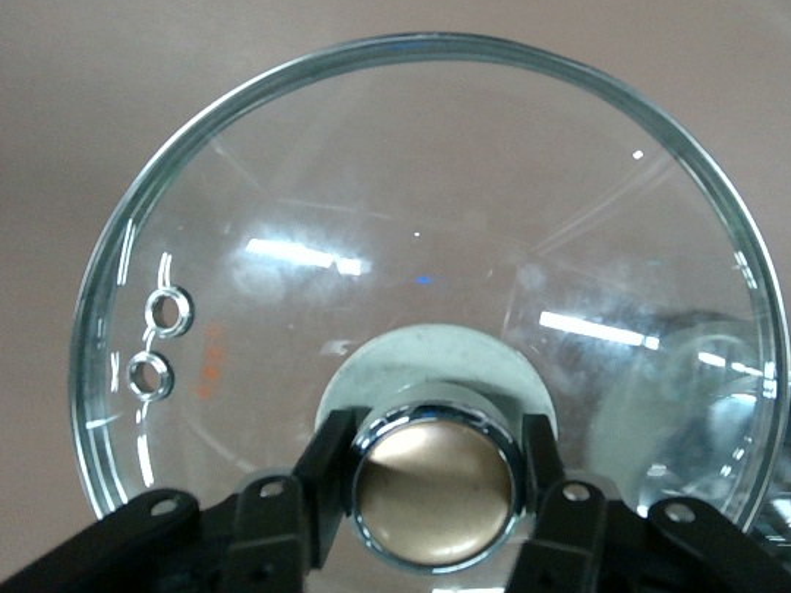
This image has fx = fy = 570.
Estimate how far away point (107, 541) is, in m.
0.097
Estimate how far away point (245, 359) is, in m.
0.192
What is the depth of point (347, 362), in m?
0.152
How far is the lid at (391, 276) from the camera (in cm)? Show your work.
Physical span ≈ 22.1 cm
Edge pixels: (89, 271), (776, 283)
Span in pixels = √((776 - 89)² + (283 - 271)²) = 687 px
Distance from the camera = focal length × physical span / span in pixels = 570 × 22.1 / 687 = 18.3 cm
